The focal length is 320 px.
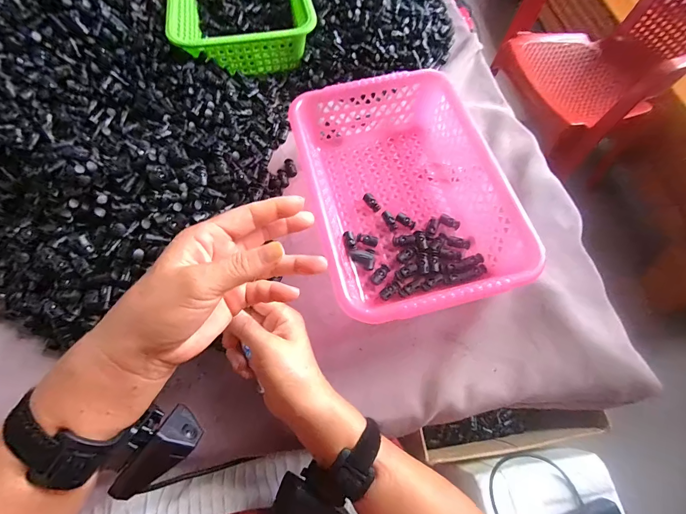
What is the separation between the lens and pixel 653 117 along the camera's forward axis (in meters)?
0.999

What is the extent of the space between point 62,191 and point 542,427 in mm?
913

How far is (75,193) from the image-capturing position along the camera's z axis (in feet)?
1.272

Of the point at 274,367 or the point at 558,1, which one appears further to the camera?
the point at 558,1

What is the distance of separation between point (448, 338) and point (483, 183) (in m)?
0.187

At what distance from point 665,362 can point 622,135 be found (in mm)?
912

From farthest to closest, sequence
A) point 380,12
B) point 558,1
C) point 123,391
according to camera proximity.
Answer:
point 558,1 > point 380,12 > point 123,391

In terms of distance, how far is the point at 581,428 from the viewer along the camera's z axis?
635 mm

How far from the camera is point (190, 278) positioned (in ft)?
0.641

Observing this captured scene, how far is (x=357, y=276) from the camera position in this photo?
1.283 feet

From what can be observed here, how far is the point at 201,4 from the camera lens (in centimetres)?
60.3

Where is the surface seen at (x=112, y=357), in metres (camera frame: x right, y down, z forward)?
(-0.137, 0.060, 0.193)

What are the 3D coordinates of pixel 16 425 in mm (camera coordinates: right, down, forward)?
(-195, 100, 193)

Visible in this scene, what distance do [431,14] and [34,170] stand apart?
0.667m

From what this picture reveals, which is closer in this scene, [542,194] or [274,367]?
[274,367]

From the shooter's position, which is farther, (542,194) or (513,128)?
(513,128)

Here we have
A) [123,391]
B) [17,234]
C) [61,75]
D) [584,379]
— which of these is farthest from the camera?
[61,75]

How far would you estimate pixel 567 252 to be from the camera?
1.311 ft

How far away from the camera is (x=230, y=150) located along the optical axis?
0.442 m

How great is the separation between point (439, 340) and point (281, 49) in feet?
1.622

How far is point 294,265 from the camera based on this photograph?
0.845ft

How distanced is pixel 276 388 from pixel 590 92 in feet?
3.745

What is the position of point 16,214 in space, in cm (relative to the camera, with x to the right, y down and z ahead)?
(-40.8, -5.2, 40.5)
